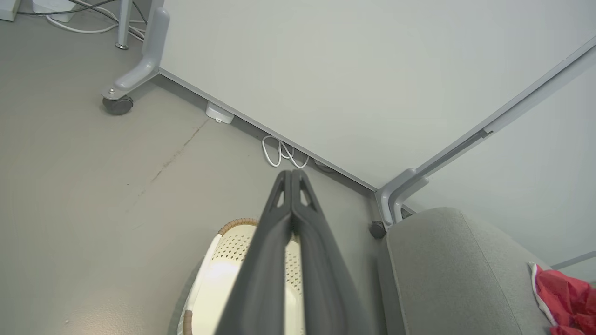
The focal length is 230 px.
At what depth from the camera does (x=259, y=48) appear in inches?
24.81

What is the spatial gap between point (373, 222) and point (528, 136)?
600mm

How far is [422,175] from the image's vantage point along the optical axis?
891 millimetres

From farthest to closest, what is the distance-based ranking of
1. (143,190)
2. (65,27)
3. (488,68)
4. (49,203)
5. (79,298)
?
(65,27) → (488,68) → (143,190) → (49,203) → (79,298)

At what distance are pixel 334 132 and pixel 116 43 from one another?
0.82 meters

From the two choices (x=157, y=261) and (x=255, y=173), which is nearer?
(x=157, y=261)

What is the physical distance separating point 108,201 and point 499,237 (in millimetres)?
915

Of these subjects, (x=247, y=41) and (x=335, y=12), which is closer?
(x=335, y=12)

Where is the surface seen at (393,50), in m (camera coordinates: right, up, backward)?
(0.259, 0.302, -0.608)

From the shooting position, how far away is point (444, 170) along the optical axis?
86.7 centimetres

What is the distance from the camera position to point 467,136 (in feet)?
2.48

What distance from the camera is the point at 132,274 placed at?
40.6 centimetres

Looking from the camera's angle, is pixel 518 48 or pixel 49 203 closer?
pixel 49 203

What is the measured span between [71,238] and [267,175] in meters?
0.49

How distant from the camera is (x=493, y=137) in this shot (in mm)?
751

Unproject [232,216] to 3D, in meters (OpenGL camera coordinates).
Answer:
(-0.172, -0.144, -0.594)

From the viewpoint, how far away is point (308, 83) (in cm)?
68.6

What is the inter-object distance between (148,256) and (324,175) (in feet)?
2.17

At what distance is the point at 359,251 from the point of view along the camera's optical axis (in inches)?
30.69

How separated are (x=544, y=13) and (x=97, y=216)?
43.94 inches

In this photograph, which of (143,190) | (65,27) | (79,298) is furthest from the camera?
(65,27)

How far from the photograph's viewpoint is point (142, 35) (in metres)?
0.85

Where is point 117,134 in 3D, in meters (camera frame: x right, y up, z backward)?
(-0.457, 0.068, -0.560)
